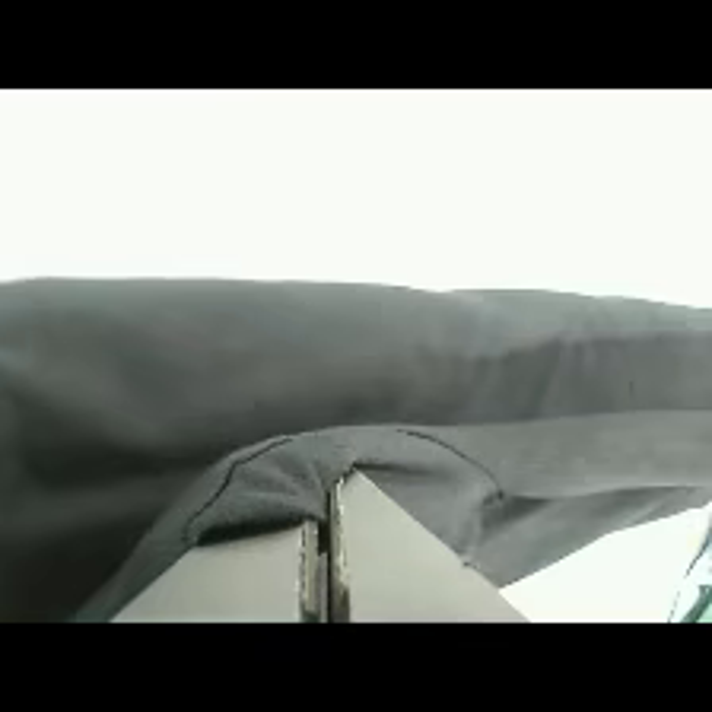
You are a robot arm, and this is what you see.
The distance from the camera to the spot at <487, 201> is 32 cm.
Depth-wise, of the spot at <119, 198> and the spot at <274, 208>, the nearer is the spot at <119, 198>.
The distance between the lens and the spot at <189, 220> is 22 cm.
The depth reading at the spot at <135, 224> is 21 cm.
